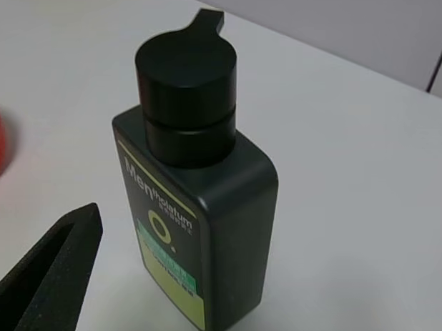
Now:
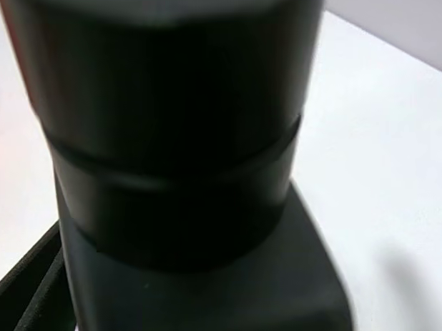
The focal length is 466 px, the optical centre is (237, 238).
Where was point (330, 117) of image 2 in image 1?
[264, 101]
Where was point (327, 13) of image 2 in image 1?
[249, 25]
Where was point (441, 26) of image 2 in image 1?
[331, 25]
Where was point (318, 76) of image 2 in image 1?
[251, 73]
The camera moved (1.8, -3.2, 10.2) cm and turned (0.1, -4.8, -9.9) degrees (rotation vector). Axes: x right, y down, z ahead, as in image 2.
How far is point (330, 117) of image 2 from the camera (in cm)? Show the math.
In image 1: (264, 101)
Lens distortion: small
With the camera's turn undone = (264, 101) rotated by (-0.1, 4.8, 9.9) degrees = (327, 111)
Parallax in y = 111 - 117 = -6 px, too small to triangulate
Depth by eye ≈ 25.9 cm
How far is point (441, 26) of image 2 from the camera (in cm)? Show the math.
In image 1: (331, 25)
Lens distortion: small
With the camera's turn undone = (331, 25) rotated by (-0.1, 4.8, 9.9) degrees = (409, 44)
Parallax in x = 409 - 441 = -32 px
Pixels from centre = 409 - 237 = 172 px
Depth = (focal length · move right - pixels from centre · move ahead) / parallax = (466 · 1.8 - 172 · 10.2) / (-32) = (838.8 - 1754.4) / (-32) = -915.6 / (-32) = 28.6 cm
